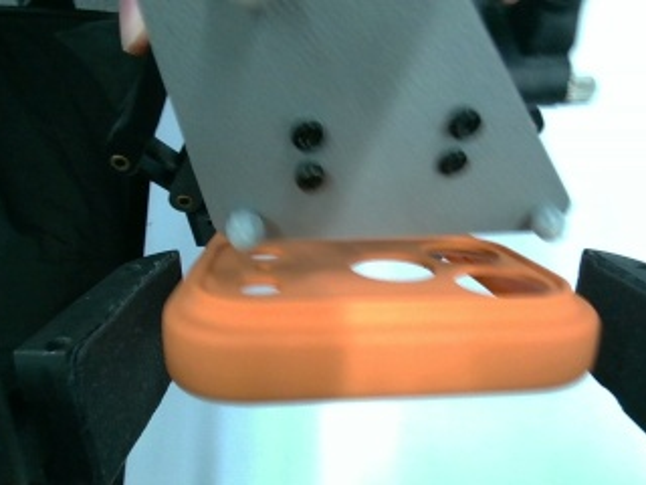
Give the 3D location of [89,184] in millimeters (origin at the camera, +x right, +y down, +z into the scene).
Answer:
(-156, -39, 298)

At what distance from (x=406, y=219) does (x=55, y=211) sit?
0.259m

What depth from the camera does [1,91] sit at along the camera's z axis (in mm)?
287

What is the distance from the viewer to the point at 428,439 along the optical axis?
0.803 feet

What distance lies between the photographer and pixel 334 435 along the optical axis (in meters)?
0.239

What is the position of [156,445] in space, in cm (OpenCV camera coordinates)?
(-8.5, 10.4, 22.8)

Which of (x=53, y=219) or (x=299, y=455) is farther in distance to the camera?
(x=53, y=219)

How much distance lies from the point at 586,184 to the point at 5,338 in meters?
0.360

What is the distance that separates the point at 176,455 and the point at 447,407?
0.149m

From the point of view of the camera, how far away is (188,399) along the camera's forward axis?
0.232 m

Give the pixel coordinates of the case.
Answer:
(376,334)

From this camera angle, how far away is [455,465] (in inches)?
9.63

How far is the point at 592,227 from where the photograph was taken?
0.897ft

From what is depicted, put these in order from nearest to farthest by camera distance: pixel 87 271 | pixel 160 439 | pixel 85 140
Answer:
1. pixel 160 439
2. pixel 87 271
3. pixel 85 140

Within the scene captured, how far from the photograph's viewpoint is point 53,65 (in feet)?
1.066

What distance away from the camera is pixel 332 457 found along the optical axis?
237 mm

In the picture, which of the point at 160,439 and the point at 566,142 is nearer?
the point at 160,439

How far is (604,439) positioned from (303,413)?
18.3cm
